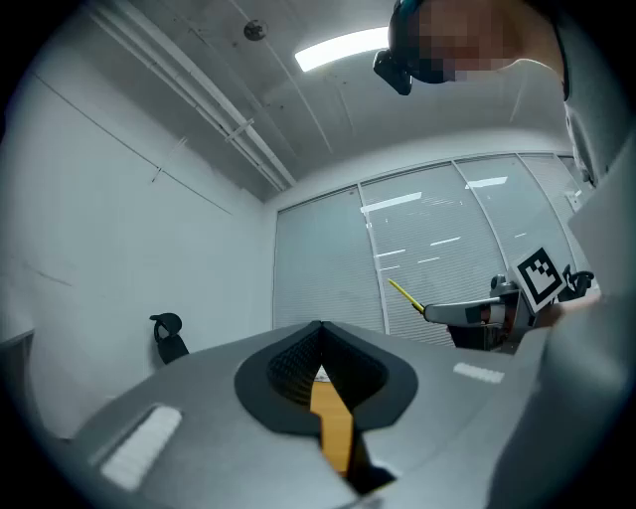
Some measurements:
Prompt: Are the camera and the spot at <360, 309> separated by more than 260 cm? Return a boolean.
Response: false

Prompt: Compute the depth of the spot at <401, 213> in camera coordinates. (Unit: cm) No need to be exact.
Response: approximately 120 cm

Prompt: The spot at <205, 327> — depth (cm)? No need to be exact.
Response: approximately 99 cm

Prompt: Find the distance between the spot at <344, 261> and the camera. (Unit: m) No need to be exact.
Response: approximately 1.29 m

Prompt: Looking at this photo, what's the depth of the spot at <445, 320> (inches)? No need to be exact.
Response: approximately 6 in

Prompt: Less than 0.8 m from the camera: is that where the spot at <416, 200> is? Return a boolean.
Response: false

